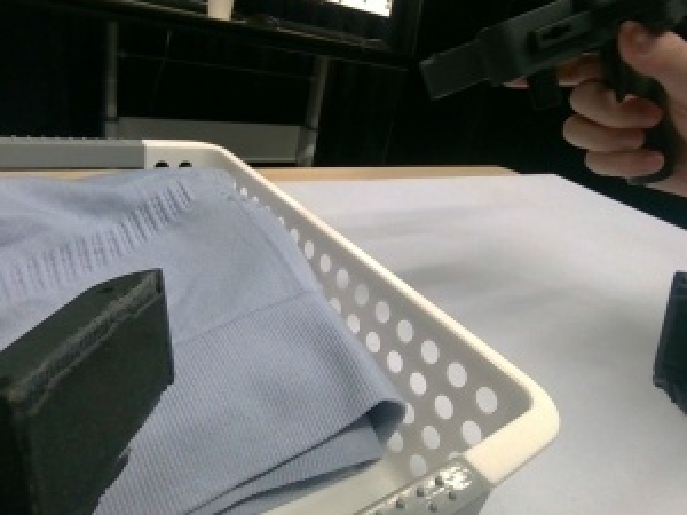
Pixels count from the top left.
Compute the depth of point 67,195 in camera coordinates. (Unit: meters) 0.229
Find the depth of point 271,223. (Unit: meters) 0.245
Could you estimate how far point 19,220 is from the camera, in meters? 0.204
